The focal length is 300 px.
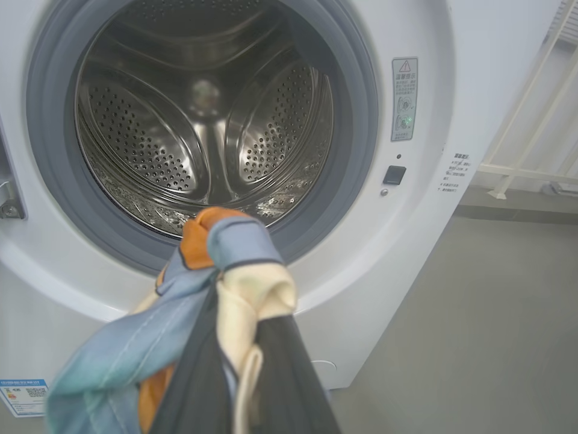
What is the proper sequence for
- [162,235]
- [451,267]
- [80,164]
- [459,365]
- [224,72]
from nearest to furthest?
[80,164] < [162,235] < [224,72] < [459,365] < [451,267]

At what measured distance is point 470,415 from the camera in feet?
1.99

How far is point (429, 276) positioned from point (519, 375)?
0.33 m

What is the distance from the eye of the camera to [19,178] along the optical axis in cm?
23.0

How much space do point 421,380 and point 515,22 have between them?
25.16 inches

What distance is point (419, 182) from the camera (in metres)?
0.35

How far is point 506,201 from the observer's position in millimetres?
1464

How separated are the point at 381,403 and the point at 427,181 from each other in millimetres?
460

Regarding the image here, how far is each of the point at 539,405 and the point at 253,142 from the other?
2.616ft

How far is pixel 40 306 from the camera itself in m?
0.29

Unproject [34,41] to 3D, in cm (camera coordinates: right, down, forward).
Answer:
(-18.3, -12.7, 18.5)

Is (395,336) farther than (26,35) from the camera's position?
Yes

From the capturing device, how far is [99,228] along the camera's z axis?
28.3 cm

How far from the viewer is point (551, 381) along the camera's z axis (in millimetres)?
713

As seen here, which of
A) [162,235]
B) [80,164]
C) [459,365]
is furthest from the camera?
[459,365]

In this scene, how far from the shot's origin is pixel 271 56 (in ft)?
1.67

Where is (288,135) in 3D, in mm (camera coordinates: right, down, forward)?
(-1, -162, 596)

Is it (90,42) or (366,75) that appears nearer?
(90,42)

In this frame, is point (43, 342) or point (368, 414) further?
point (368, 414)

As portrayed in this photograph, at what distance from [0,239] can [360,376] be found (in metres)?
0.64

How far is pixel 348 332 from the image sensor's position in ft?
1.53

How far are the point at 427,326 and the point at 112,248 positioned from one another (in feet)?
2.50

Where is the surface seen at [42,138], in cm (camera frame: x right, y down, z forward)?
(-20.3, -6.4, 21.8)
